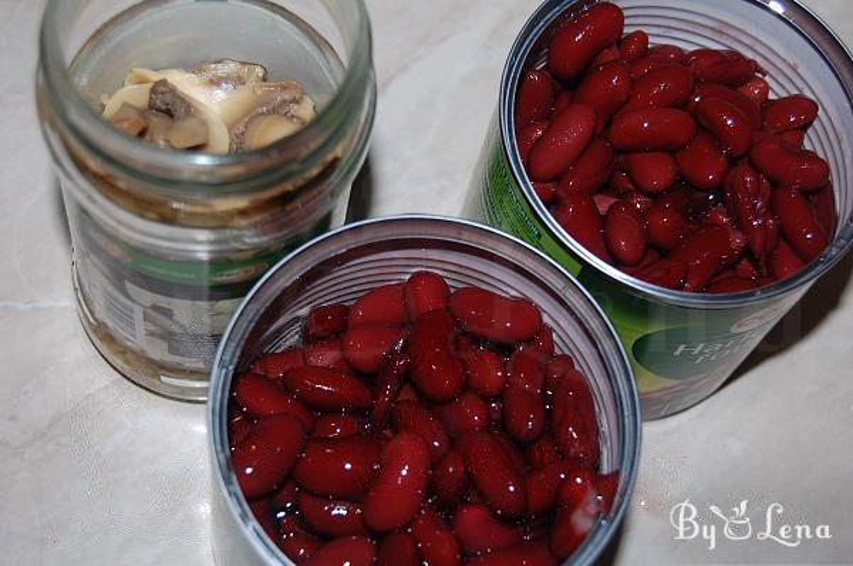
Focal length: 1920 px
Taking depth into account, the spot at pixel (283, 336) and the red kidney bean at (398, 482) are 0.050 meters apart.
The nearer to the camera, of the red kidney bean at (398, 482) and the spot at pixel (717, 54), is the red kidney bean at (398, 482).
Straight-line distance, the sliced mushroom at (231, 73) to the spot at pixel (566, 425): 0.102 meters.
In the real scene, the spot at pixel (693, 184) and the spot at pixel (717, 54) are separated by 0.034 meters, point to point.
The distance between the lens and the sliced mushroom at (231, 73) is 0.401 meters.
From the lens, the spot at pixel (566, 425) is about 0.373 meters away.
